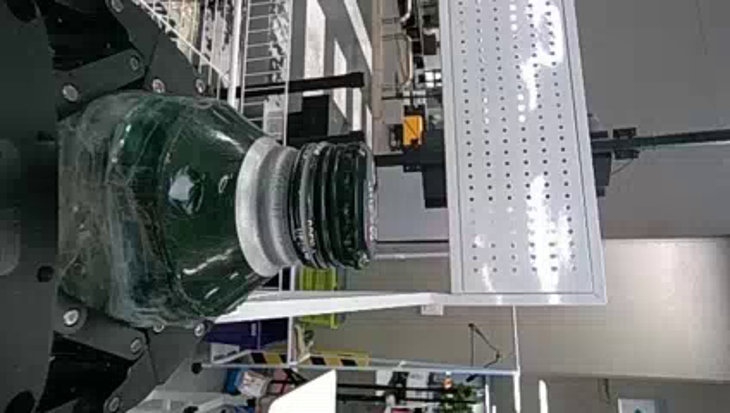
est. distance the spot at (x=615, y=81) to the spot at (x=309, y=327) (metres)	2.4
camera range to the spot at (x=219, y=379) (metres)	2.0
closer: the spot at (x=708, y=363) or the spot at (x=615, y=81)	spot at (x=708, y=363)
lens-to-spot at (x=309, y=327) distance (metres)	2.0
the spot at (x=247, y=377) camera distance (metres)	1.9
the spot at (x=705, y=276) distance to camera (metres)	1.8
